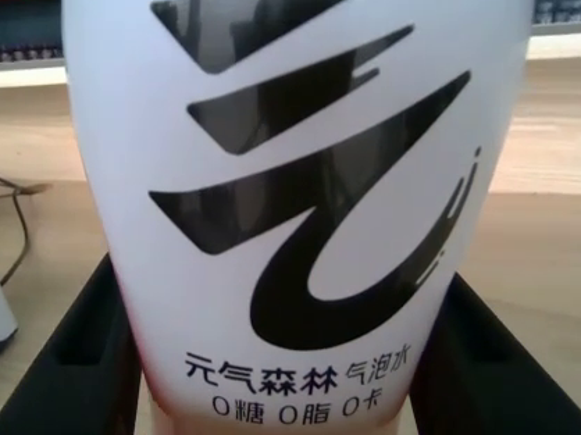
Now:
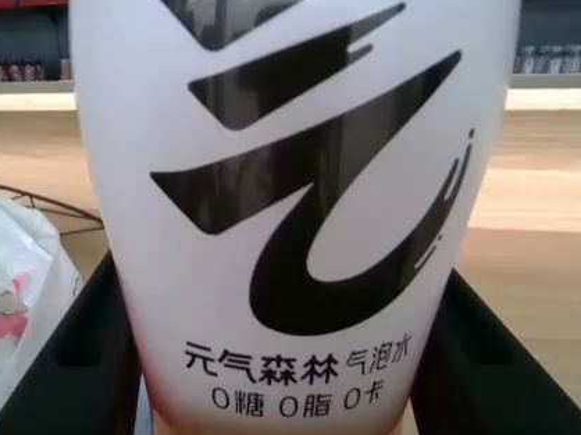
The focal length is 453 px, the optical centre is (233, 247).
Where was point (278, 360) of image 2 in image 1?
moved
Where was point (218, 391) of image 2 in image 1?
moved
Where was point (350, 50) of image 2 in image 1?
moved
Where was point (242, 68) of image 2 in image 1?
moved
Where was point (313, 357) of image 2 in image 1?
moved
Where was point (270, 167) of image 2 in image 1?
moved
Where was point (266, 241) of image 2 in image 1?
moved
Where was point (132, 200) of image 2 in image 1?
moved
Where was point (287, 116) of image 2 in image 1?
moved
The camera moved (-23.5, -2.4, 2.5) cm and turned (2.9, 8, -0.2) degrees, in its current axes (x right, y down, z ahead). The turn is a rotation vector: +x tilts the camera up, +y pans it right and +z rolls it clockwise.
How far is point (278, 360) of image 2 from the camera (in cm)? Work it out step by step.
Match in image 1: it moved, so can't triangulate
Estimated depth ~ 7.1 cm
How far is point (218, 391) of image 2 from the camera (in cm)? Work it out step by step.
Match in image 1: it moved, so can't triangulate
Estimated depth ~ 7.7 cm
